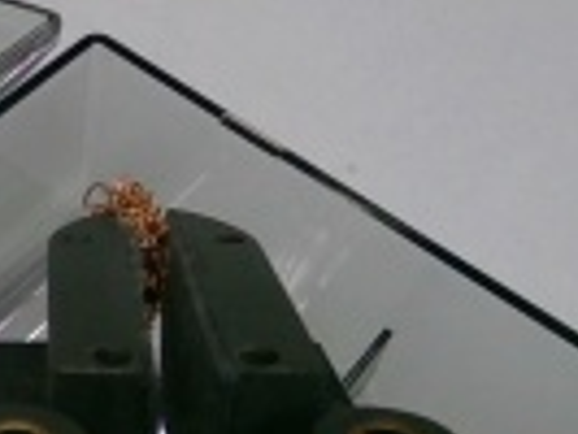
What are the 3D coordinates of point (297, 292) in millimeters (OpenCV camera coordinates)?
(1, 12, 154)

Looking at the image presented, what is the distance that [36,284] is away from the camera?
0.534 feet

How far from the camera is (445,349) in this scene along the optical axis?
14.4 cm

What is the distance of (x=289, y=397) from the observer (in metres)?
0.08

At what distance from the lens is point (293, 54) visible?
0.715ft

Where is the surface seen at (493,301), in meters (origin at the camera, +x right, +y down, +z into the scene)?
(0.025, 0.011, 0.133)

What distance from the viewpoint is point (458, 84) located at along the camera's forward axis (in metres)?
0.22

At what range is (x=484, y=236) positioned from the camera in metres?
0.20

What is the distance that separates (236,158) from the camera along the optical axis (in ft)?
0.47

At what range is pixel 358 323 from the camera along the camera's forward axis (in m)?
0.15

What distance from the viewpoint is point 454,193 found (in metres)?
0.20

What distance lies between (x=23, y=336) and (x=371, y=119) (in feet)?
0.30

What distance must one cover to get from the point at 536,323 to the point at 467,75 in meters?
0.10

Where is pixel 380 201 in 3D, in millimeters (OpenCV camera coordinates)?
(17, -3, 197)
